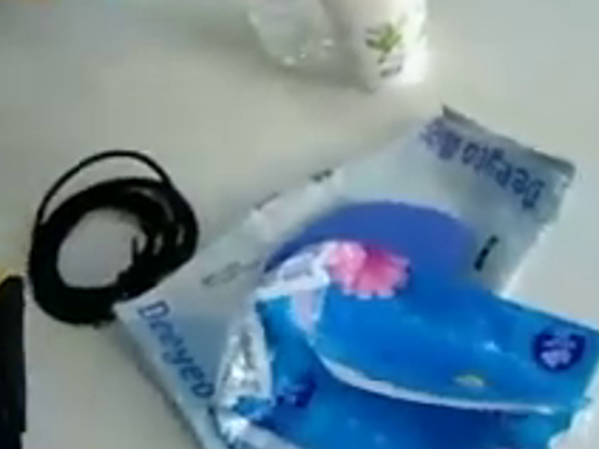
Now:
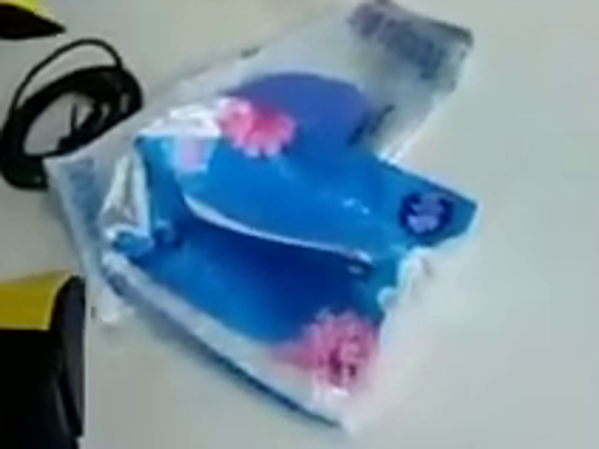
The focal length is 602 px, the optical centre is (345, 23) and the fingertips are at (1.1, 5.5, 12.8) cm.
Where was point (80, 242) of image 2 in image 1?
[180, 399]
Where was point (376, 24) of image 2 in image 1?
[455, 144]
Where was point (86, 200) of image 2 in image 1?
[176, 352]
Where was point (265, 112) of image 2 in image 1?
[371, 252]
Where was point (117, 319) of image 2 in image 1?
out of view
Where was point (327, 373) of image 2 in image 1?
out of view
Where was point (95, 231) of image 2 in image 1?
[202, 392]
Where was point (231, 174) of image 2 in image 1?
[355, 326]
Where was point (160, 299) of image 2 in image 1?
out of view
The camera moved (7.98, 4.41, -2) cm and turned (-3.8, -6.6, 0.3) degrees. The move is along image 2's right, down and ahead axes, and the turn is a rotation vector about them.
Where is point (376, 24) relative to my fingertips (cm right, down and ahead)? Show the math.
In image 1: (455, 144)
Lens distortion: small
Without the rotation = (455, 144) rotated by (3.8, 6.6, -0.3) degrees = (527, 105)
Shift in x = 527 - 376 = 151 px
Pixels from centre = 527 - 345 = 182 px
Depth = (focal length · move right - pixels from centre · move ahead) / shift = (602 · 7.98 - 182 · (-2)) / 151 = (4803.96 - (-364)) / 151 = 5167.96 / 151 = 34.2 cm
Right of the camera = (x - centre x) · depth / focal length = (376 - 345) · 34.2 / 602 = 1.8 cm
Down from the camera = (y - centre y) · depth / focal length = (24 - 23) · 34.2 / 602 = 0.1 cm
From the fingertips = (right, down, depth) - fingertips = (1.8, 0.1, 34.2) - (1.1, 5.5, 12.8) = (0.7, -5.4, 21.4) cm
Would closing now pinch that exact spot? no
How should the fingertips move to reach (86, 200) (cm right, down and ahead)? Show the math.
In image 1: (176, 352)
Lens distortion: large, but it mostly cancels out here
Without the rotation = (176, 352) rotated by (3.8, 6.6, -0.3) degrees = (255, 295)
Shift in x = 255 - 86 = 169 px
Pixels from centre = 255 - 345 = -90 px
Depth = (focal length · move right - pixels from centre · move ahead) / shift = (602 · 7.98 - (-90) · (-2)) / 169 = (4803.96 - 180) / 169 = 4623.96 / 169 = 27.4 cm
Right of the camera ≈ -13.0 cm
Down from the camera ≈ 8.9 cm
From the fingertips = (right, down, depth) - fingertips = (-13.0, 8.9, 27.4) - (1.1, 5.5, 12.8) = (-14.1, 3.4, 14.6) cm
Would closing now pinch that exact spot? no
